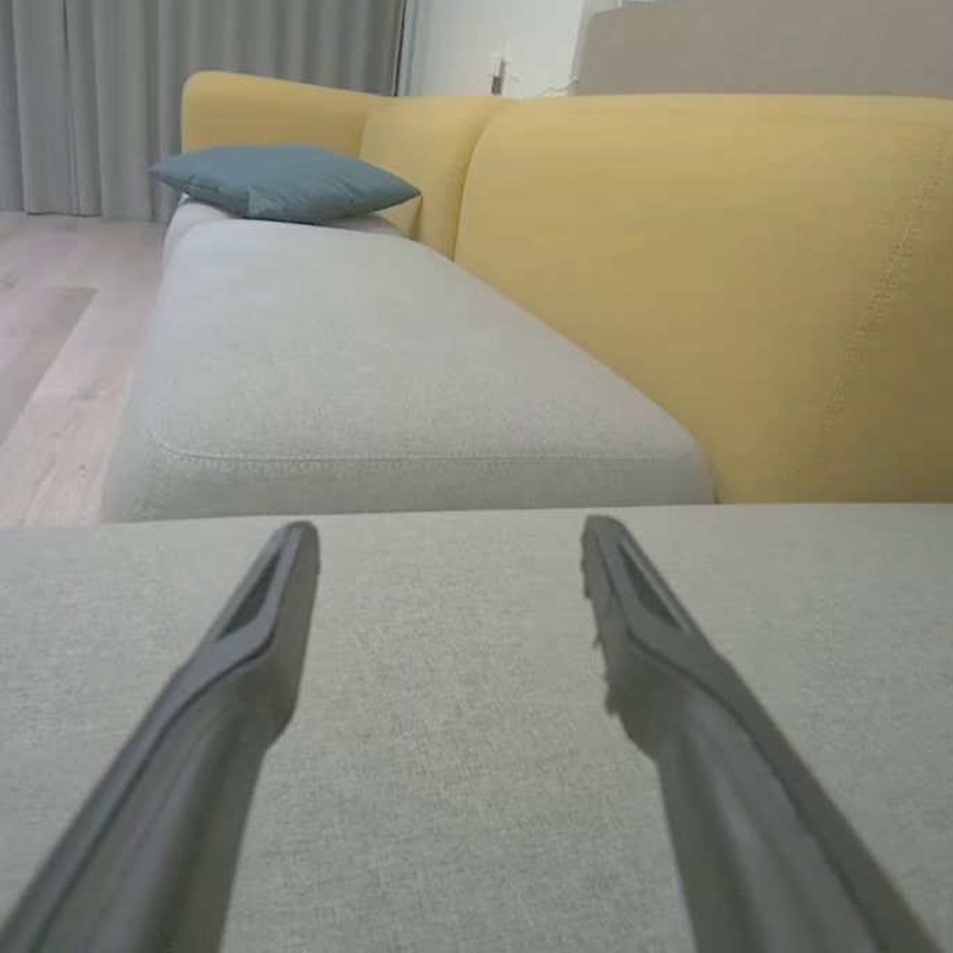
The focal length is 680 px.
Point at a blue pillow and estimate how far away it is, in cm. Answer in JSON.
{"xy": [269, 182], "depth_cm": 149.3}
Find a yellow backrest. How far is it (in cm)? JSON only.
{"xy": [818, 259], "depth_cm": 61.3}
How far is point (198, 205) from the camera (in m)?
1.619
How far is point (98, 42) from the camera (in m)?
2.909
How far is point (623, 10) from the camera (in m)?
1.484
